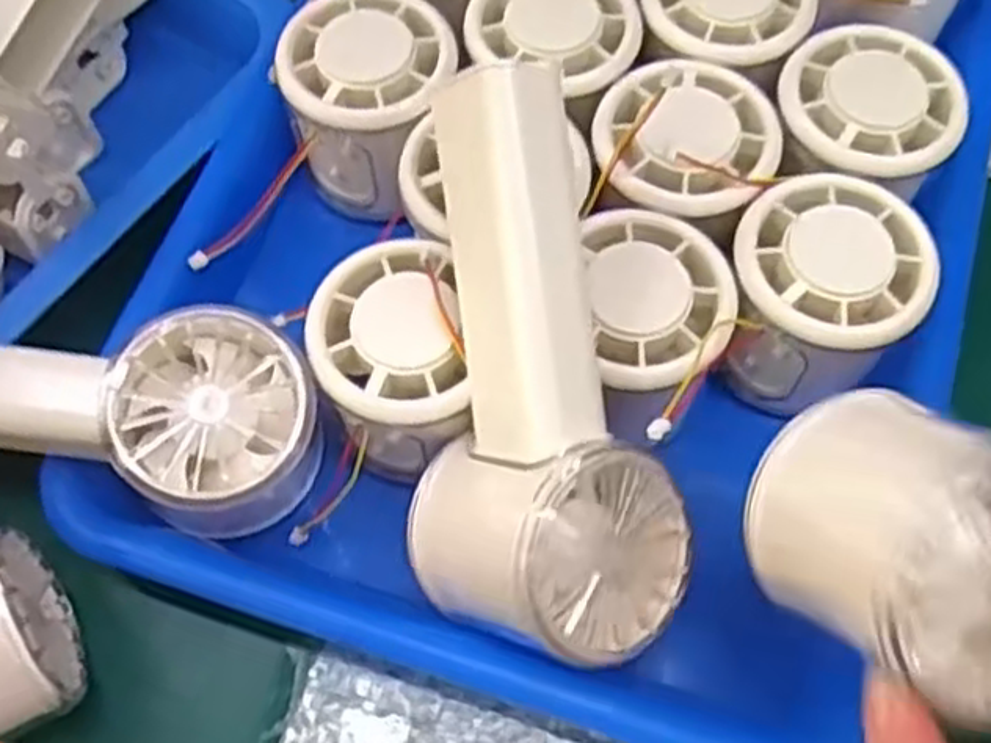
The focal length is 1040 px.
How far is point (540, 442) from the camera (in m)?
0.244
